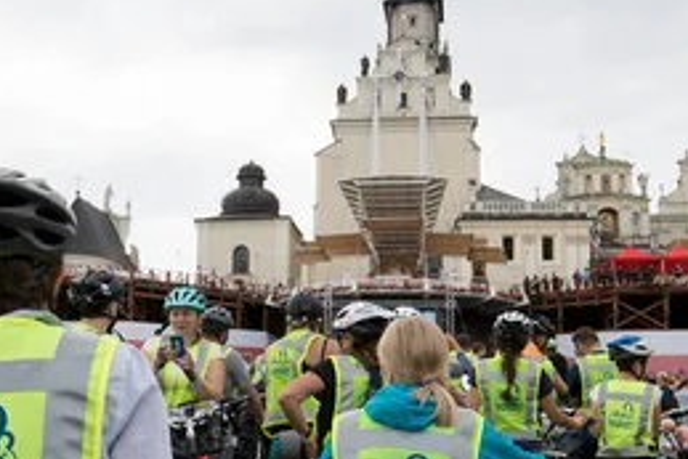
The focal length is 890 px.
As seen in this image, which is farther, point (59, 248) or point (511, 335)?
point (511, 335)

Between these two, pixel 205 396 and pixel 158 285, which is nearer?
pixel 205 396

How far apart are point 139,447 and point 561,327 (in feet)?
131

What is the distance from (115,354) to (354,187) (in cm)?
3321

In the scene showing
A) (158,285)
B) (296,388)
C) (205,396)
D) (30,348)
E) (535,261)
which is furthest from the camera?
(535,261)

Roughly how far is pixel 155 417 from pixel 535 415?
619 cm

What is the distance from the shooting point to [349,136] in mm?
66181

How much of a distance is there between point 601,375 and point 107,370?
8.41 meters

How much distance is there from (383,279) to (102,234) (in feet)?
35.2

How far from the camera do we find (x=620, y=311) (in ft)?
124

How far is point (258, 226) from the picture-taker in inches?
2497

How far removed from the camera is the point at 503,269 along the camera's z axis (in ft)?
203

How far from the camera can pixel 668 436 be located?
9081 millimetres

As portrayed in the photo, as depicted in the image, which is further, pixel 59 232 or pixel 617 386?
pixel 617 386

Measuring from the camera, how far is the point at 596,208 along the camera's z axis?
80.5m

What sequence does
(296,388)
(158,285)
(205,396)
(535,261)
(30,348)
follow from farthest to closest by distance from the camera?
(535,261)
(158,285)
(205,396)
(296,388)
(30,348)

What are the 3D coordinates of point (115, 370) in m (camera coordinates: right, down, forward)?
(-0.48, 0.30, 1.84)

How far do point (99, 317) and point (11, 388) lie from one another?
4.37 meters

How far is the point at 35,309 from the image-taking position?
2.05 metres

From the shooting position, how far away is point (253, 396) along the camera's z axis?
7502 mm

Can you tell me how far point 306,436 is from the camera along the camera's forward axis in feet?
21.0

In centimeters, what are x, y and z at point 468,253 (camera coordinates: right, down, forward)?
(587, 119, 4252)

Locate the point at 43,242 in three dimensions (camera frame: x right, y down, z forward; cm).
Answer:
(-70, 3, 204)
